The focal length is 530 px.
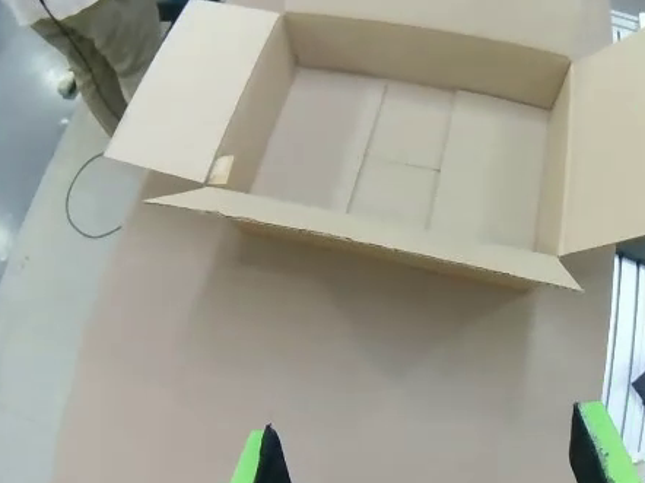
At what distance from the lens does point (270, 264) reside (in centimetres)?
59.9

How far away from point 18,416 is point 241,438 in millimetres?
1384

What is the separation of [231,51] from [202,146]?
12.8cm

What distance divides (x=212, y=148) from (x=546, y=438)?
459mm

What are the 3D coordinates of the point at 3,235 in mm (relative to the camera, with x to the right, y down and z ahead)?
(-1214, -38, 1761)

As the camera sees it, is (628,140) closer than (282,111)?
Yes

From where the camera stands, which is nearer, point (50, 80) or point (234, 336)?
point (234, 336)

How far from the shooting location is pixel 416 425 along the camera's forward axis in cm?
51.2

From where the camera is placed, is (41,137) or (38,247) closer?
(38,247)

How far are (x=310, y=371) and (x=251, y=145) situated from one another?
26.8 cm

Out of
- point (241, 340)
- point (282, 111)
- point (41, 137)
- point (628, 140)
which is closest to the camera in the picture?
point (628, 140)

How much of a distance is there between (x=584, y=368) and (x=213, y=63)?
1.745 feet

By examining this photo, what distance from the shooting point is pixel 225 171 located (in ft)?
1.710

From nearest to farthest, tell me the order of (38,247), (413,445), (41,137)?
(413,445), (38,247), (41,137)

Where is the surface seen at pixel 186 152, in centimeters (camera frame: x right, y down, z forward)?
(-14.2, -9.3, 53.4)

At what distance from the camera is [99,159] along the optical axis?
71.33 inches

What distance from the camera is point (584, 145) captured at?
1.579ft

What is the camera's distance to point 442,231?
1.917ft

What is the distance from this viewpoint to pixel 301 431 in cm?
52.5

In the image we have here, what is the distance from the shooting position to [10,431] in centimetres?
147.3

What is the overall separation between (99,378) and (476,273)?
44.9 cm

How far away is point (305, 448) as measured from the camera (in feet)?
1.701

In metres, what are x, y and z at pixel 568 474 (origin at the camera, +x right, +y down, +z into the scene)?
(0.251, 0.241, 0.468)
